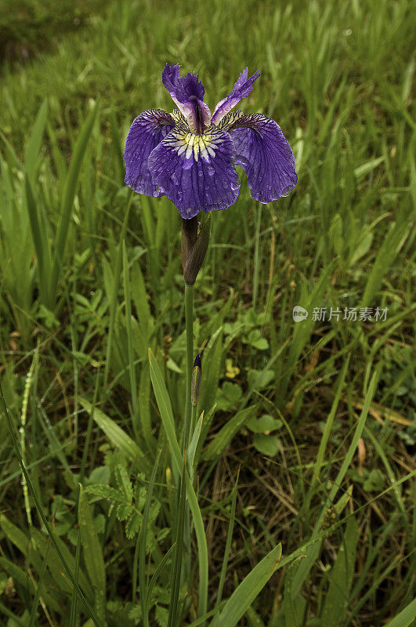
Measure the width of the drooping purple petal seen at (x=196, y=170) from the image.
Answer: Approximately 4.4 cm.
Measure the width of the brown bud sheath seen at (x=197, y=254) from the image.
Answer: Approximately 0.9 cm.
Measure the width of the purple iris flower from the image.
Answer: Approximately 9.1 cm.
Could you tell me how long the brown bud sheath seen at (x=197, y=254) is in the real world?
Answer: Approximately 3.6 cm.
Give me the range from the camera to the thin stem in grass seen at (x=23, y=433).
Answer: Approximately 43.9 cm.
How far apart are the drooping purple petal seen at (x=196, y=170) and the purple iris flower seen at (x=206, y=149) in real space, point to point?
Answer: Approximately 1.7 cm.
